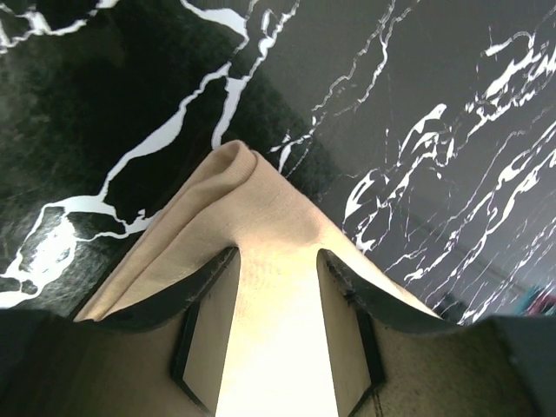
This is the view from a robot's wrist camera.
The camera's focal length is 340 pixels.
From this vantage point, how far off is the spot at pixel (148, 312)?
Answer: 7.5 cm.
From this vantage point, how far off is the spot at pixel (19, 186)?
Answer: 9.8 cm.
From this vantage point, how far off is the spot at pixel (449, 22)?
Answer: 15.0 cm.
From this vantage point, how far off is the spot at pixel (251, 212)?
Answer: 13.9 cm.
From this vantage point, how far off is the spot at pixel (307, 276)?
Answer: 18.0 cm.
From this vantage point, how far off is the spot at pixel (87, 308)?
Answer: 12.9 cm.
